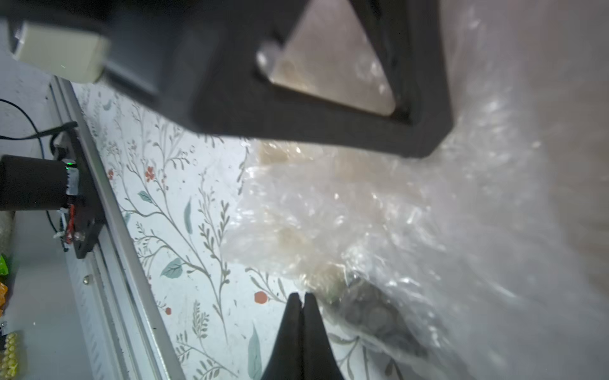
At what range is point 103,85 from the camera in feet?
0.963

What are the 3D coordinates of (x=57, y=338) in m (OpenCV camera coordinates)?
(-0.349, 0.202, 0.303)

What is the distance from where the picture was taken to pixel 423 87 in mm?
61

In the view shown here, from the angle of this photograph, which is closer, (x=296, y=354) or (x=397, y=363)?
(x=296, y=354)

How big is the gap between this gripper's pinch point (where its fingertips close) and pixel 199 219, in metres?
0.114

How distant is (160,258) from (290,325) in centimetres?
17.2

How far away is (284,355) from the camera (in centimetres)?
6.3

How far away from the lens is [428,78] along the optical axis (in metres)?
0.060

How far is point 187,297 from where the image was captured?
0.170m

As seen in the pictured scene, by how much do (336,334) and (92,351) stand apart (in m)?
0.307

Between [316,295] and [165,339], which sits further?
[165,339]

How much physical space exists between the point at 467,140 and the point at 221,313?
169mm

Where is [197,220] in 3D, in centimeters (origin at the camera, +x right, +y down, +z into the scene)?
(-8.4, 2.6, 17.1)

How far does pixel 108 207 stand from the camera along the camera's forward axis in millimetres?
248

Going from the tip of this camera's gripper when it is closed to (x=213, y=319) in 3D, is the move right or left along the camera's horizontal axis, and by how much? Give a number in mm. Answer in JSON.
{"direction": "left", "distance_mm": 64}

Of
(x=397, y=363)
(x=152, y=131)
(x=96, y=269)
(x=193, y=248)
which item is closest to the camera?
(x=397, y=363)

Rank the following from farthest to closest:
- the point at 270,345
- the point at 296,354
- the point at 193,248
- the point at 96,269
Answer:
the point at 96,269 → the point at 193,248 → the point at 270,345 → the point at 296,354

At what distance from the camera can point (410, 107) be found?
0.217ft

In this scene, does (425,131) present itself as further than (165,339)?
No

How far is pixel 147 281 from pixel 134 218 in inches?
2.52

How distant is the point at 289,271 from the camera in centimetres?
11.7

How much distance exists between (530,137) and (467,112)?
1.8 cm

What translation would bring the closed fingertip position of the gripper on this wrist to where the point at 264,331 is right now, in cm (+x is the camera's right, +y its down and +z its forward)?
(-2.4, 3.3, 3.6)

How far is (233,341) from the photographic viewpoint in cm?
14.3

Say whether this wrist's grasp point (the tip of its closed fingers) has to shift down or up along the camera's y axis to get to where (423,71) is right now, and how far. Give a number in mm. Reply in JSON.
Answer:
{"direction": "up", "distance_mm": 80}

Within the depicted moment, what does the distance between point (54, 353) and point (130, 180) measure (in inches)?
11.56

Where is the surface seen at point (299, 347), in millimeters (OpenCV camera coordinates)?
(-1, 48, 68)
